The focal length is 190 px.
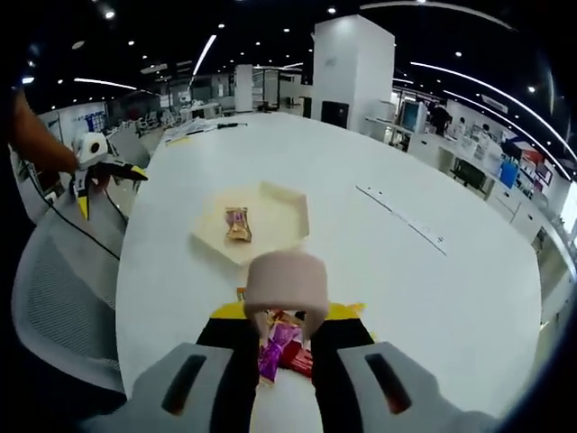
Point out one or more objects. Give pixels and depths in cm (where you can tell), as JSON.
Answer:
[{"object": "mesh-backed chair", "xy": [59, 298]}, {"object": "white table", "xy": [378, 244], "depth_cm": 31.9}]

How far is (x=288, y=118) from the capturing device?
1445 millimetres

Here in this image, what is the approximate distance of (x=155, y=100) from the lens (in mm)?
4715

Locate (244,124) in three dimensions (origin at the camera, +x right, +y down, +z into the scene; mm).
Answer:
(-291, -670, 1213)

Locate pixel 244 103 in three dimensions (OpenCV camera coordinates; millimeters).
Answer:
(-1441, -4040, 5698)

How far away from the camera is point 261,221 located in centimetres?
35.2

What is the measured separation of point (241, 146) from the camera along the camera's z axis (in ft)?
2.480

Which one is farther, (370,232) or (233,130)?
(233,130)

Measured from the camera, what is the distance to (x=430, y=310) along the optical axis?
0.200 m

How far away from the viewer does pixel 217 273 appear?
0.862 ft

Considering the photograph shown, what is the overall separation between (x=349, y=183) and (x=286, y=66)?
279.68 inches

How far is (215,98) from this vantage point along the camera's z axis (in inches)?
213.89

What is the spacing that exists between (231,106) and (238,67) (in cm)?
151.9

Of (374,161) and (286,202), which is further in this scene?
(374,161)

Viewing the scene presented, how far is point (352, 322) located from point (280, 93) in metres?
6.984

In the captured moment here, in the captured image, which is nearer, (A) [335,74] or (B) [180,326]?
(B) [180,326]

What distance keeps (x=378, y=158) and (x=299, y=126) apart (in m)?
0.627

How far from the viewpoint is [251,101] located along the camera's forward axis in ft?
18.895
